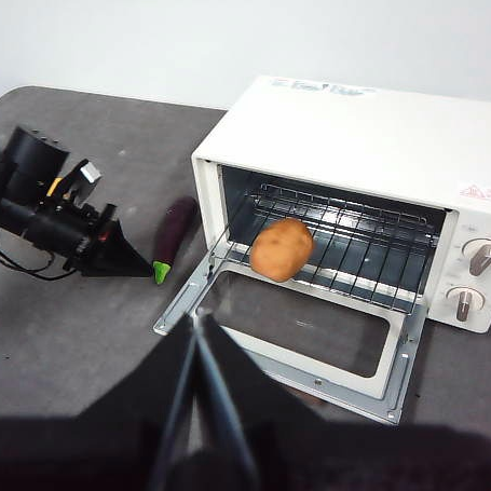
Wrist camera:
In camera terms, the target is the cream-white TOSHIBA oven at pixel (411,188): what left/right, up/down and forward/back move should the orange-brown potato at pixel (282,248) make to get there? Use cm. Right by 12.1 cm, up by 6.3 cm, back by 5.3 cm.
I need to know whether the orange-brown potato is narrow enough for fingers that open to 3 cm. Is it? Return a boolean. False
